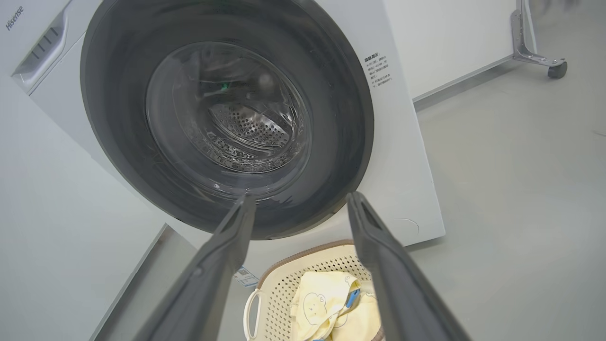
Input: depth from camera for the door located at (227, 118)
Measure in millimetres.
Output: 433
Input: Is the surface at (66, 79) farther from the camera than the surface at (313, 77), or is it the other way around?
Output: surface at (66, 79)
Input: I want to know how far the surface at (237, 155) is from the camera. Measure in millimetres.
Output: 478
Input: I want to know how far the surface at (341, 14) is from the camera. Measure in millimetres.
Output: 291
